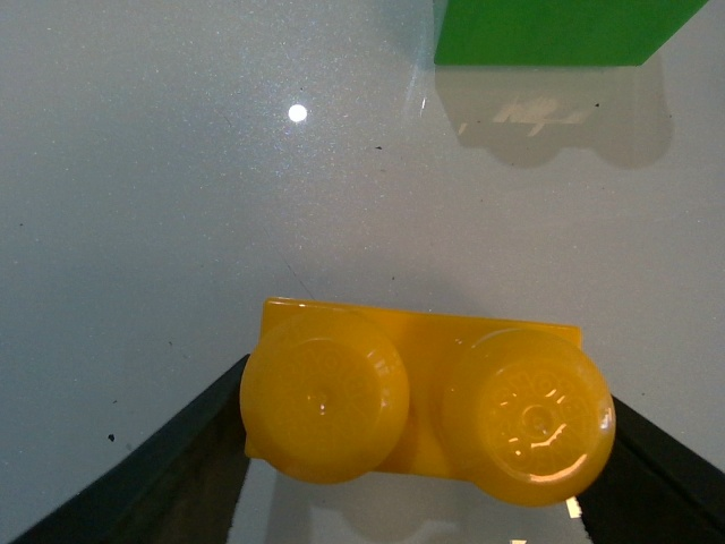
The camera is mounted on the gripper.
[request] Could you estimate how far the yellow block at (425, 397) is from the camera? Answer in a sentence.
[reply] The yellow block at (425, 397) is at a depth of 0.081m.
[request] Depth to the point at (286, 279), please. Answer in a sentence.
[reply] The camera sees the point at (286, 279) at a depth of 0.131m.
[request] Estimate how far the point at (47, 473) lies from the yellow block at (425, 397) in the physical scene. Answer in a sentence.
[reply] From the yellow block at (425, 397) to the point at (47, 473) it is 0.113m.
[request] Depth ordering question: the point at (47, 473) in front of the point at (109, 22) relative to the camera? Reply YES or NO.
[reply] YES.
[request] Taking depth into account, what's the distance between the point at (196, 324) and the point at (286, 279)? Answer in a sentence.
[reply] The direct distance between the point at (196, 324) and the point at (286, 279) works out to 0.029m.
